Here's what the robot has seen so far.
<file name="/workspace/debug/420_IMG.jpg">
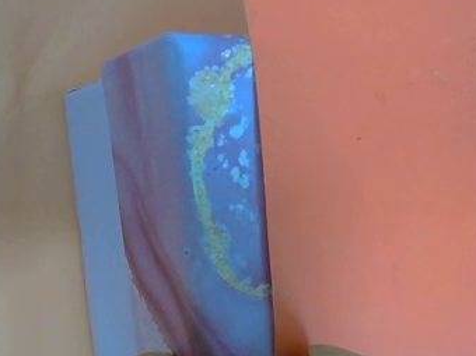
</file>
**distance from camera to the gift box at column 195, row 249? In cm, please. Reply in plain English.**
The camera is 7.9 cm from the gift box at column 195, row 249.

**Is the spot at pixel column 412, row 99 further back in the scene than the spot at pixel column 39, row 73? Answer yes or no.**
no

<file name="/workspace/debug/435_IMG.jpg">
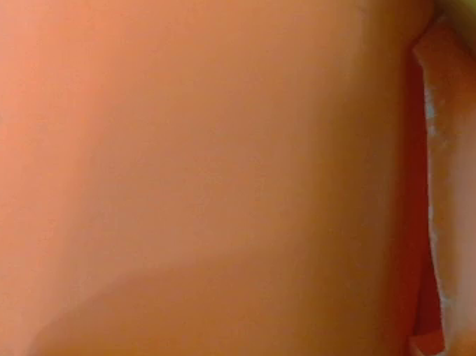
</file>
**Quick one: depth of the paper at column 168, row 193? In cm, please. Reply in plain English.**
Close to 8.5 cm.

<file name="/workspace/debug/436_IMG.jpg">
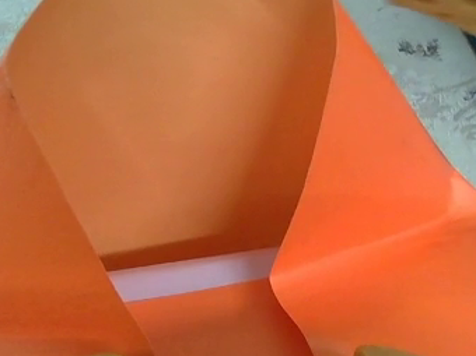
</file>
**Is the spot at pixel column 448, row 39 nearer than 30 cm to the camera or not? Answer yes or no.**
no

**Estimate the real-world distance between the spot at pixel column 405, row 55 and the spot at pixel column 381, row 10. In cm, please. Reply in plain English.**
roughly 4.2 cm

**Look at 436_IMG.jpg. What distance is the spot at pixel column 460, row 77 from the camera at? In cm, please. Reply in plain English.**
It's 35.6 cm away.

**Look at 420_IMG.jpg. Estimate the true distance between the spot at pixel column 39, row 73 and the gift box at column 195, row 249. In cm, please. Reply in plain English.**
approx 7.7 cm

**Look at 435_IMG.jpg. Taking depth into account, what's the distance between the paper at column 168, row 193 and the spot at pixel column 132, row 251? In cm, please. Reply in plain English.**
Approximately 1.2 cm.

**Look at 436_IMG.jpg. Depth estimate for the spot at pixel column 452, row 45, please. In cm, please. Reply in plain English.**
Close to 37.0 cm.

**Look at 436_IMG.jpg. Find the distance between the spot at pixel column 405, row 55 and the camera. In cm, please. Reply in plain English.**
It's 36.0 cm away.

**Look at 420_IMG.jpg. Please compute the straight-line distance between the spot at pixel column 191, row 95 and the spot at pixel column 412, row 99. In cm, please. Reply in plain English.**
They're about 4.6 cm apart.

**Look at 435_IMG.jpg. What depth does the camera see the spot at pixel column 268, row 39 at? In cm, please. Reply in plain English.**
Roughly 7.8 cm from the viewpoint.

